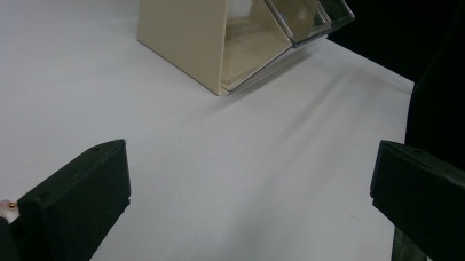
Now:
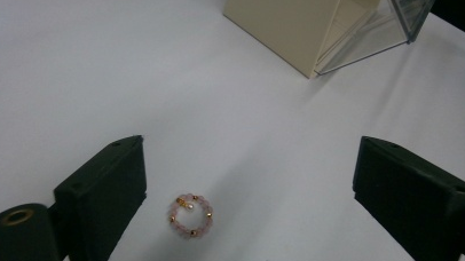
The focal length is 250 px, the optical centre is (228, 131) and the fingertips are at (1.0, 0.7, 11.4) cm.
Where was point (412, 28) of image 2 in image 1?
[299, 36]
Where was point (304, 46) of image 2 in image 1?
[207, 62]
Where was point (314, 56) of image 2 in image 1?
[218, 71]
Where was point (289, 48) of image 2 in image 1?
[195, 66]
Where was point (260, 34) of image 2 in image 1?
[170, 56]
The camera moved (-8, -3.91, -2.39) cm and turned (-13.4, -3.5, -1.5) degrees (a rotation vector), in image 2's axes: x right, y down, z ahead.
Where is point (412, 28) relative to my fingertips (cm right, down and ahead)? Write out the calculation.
Same point in image 1: (299, 36)
Lens distortion: small
With the camera's turn undone = (299, 36) rotated by (13.4, 3.5, 1.5) degrees = (330, -40)
Disparity in x = 330 - 412 = -82 px
Pixels from centre = 330 - 228 = 102 px
Depth = (focal length * move right - pixels from centre * move ahead) / disparity = (250 * (-8) - 102 * (-2.39)) / (-82) = (-2000 - (-243.78)) / (-82) = -1756.22 / (-82) = 21.4 cm
Right of the camera: about 16.0 cm
Down from the camera: about -9.1 cm
Offset = (right, down, depth) - fingertips = (16.0, -9.1, 21.4) - (1.0, 0.7, 11.4) = (15.0, -9.8, 10.0) cm
Between the fingers? no
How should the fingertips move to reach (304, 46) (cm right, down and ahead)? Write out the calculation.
Same point in image 1: (207, 62)
Lens distortion: small
With the camera's turn undone = (207, 62) rotated by (13.4, 3.5, 1.5) degrees = (224, -7)
Disparity in x = 224 - 304 = -80 px
Pixels from centre = 224 - 228 = -4 px
Depth = (focal length * move right - pixels from centre * move ahead) / disparity = (250 * (-8) - (-4) * (-2.39)) / (-80) = (-2000 - 9.56) / (-80) = -2009.56 / (-80) = 25.1 cm
Right of the camera: about 7.7 cm
Down from the camera: about -8.7 cm
Offset = (right, down, depth) - fingertips = (7.7, -8.7, 25.1) - (1.0, 0.7, 11.4) = (6.7, -9.4, 13.7) cm
Between the fingers? no
